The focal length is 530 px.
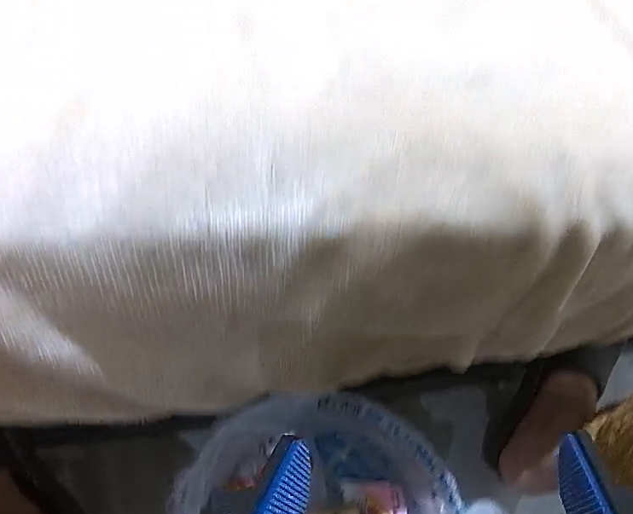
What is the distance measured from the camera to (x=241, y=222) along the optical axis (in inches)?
6.19

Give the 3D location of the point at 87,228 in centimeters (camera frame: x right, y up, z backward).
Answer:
(-6.7, 0.9, -14.4)

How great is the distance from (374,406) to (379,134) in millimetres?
312

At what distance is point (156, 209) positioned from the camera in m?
0.149

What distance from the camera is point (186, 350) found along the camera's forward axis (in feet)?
0.630

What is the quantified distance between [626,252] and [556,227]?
5.6 centimetres

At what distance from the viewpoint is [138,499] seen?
501mm

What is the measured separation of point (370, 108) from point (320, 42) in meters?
0.034

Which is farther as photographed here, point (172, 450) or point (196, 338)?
point (172, 450)

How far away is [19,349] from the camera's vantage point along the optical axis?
158 mm

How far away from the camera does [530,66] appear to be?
202 millimetres

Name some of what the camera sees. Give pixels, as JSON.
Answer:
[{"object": "clear bag", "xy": [415, 443]}]

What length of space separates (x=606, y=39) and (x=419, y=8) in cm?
11.3

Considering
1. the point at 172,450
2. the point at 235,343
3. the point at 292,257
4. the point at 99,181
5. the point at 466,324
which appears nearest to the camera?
the point at 99,181

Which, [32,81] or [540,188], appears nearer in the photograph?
[32,81]

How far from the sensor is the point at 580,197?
0.615 ft

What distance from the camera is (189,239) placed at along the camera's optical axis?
155 millimetres

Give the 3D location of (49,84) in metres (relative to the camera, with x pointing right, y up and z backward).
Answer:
(-0.088, 0.056, -0.149)
